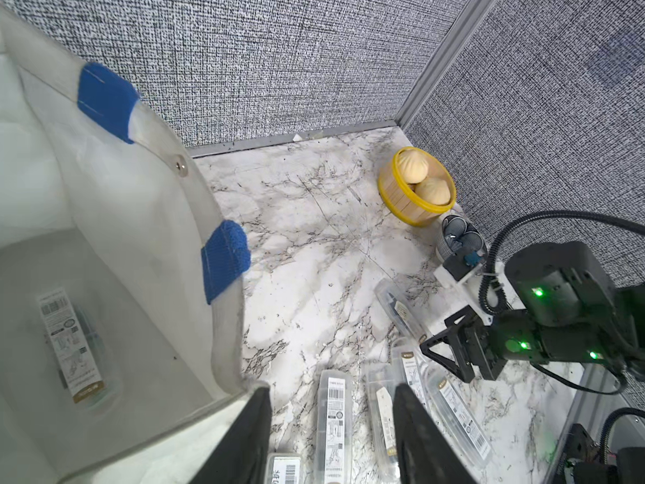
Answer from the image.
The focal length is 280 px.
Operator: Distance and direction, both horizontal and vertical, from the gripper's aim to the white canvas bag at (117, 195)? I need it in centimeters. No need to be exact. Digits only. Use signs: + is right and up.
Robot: -18, 1
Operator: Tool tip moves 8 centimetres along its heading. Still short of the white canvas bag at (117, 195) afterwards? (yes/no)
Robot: Yes.
